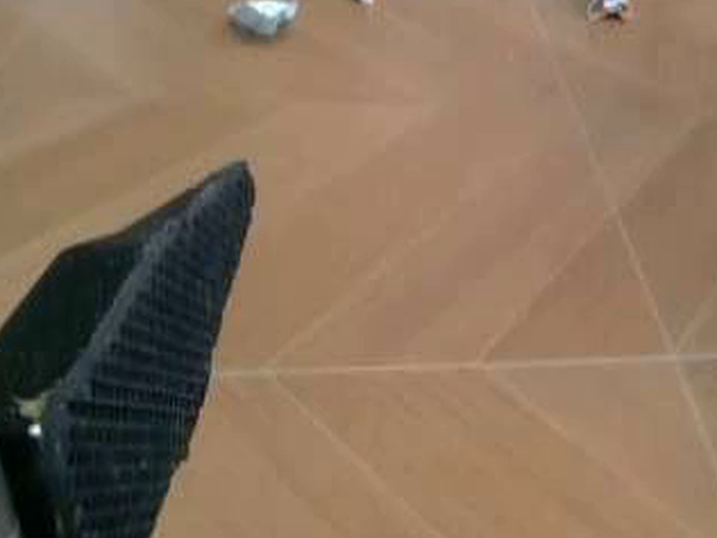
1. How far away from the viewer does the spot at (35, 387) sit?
I'd estimate 73 millimetres.
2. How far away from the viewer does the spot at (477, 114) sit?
I'd estimate 1020 millimetres.
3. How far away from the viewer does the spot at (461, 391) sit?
I'd estimate 692 millimetres.
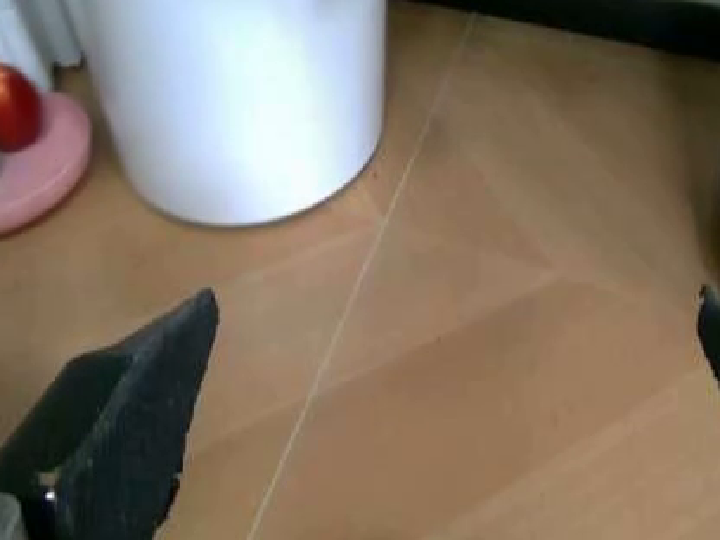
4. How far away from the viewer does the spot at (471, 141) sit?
I'd estimate 750 millimetres.
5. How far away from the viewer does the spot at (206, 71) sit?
I'd estimate 563 millimetres.
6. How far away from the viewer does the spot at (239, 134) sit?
I'd estimate 602 millimetres.
